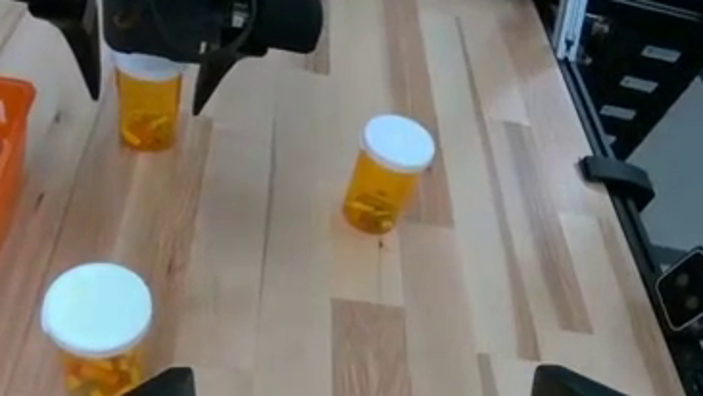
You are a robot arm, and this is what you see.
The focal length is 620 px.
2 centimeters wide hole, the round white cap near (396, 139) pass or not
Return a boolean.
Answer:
False
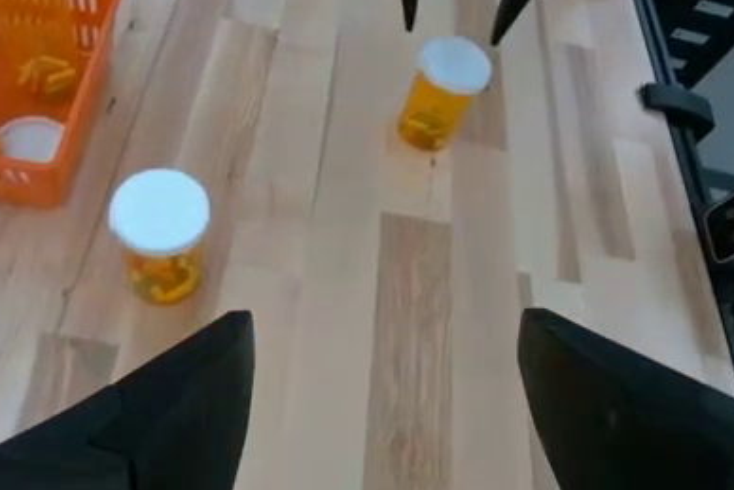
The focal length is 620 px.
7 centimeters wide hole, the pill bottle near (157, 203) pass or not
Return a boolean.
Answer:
True
